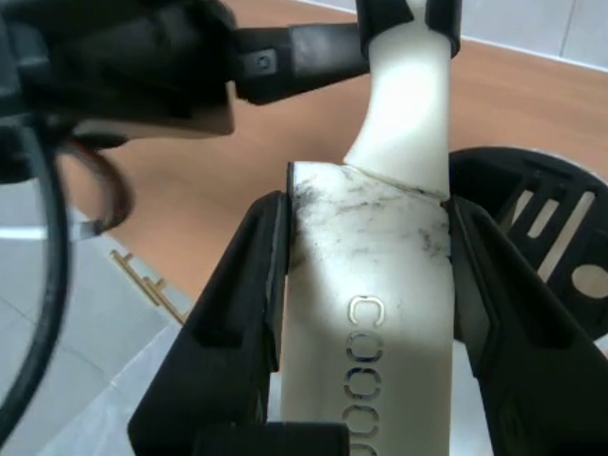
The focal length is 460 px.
Prompt: Distance of the blade @ [369, 278] from the lens?
Response: 11.8 centimeters, roughly.

Prompt: depth from camera for point [249, 312]
Response: The camera is 8.9 centimeters from point [249, 312].

Prompt: Estimate depth: point [157, 435].
Response: That's 6.8 centimeters.

Prompt: Estimate the true distance between the blade @ [369, 278] and point [249, 312].
Response: About 4.0 centimeters.

Prompt: Check which of point [494, 275] and point [235, 203] is farther from the camera.
Response: Point [235, 203] is the farther one.

Prompt: For this image, determine the depth of point [112, 399].
Response: Approximately 127.2 centimeters.

